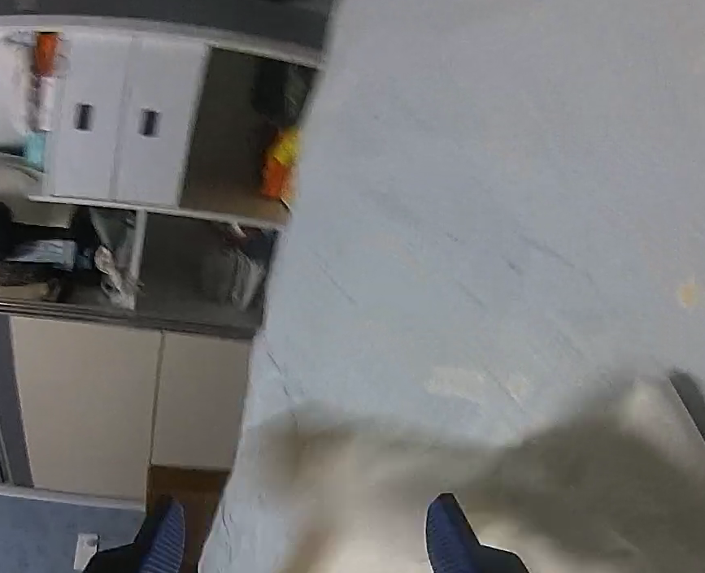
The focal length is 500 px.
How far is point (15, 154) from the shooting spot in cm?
150.8

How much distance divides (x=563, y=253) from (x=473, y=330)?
3.50 inches

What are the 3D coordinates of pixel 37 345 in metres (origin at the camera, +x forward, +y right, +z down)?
(1.373, -1.006, 0.154)

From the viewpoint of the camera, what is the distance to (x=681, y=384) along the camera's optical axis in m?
0.17

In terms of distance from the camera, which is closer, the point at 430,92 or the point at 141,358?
the point at 430,92

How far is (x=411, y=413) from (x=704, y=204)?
0.882 feet

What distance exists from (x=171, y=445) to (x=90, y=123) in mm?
1166

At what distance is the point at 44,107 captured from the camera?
117.2cm

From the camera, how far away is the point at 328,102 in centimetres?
69.9

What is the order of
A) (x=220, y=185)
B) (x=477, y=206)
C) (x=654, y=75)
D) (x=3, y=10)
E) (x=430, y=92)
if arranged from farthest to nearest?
(x=220, y=185) > (x=3, y=10) > (x=430, y=92) > (x=477, y=206) > (x=654, y=75)

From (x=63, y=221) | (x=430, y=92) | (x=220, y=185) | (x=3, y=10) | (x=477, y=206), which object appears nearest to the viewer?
(x=477, y=206)

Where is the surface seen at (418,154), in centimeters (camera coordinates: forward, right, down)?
(42.8, 5.8, -11.7)

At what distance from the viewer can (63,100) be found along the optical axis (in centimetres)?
114.1

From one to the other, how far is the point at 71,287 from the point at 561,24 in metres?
1.60

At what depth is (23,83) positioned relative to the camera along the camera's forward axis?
1.19 meters

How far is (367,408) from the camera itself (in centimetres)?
45.6

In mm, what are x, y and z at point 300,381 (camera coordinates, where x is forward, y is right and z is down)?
(671, -71, 129)

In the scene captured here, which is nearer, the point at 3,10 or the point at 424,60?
the point at 424,60

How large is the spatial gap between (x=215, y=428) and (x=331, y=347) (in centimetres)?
129.6

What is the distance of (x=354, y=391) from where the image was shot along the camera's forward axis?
490 mm

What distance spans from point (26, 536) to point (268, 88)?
77.53 inches

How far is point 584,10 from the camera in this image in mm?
249
